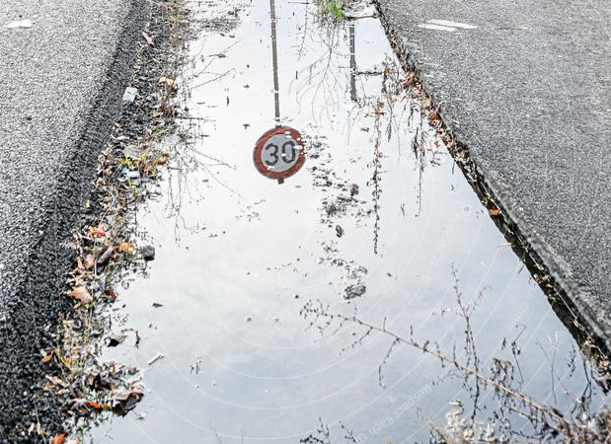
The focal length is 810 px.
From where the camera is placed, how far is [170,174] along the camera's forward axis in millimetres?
4407

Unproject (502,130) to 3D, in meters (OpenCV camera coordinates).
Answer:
(1.08, -0.50, 4.47)

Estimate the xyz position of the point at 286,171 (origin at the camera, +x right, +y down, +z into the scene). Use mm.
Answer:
(-101, -275, 4421)

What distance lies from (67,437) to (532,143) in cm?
280

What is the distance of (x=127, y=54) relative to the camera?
18.2 feet

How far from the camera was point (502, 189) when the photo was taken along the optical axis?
3.96m

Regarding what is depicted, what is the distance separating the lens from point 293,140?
472 cm

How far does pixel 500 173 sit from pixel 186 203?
5.24 feet

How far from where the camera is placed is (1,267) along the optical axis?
11.1ft

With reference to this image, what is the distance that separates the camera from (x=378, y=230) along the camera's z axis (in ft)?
12.9

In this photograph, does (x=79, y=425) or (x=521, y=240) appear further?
(x=521, y=240)

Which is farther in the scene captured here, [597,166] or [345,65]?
[345,65]

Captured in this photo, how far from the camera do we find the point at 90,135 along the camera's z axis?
4.45 metres

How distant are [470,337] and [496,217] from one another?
884 mm

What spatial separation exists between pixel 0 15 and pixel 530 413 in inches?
197

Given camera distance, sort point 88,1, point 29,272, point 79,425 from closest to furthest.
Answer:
1. point 79,425
2. point 29,272
3. point 88,1

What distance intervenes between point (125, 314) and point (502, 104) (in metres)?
2.58

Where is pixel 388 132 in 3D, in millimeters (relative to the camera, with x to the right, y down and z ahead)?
(485, -521, 4769)

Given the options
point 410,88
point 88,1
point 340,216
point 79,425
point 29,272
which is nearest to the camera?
point 79,425

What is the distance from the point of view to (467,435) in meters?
2.74

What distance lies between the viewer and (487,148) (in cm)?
431

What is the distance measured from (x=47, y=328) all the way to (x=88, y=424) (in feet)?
1.69

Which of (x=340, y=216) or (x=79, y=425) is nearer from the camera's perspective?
(x=79, y=425)
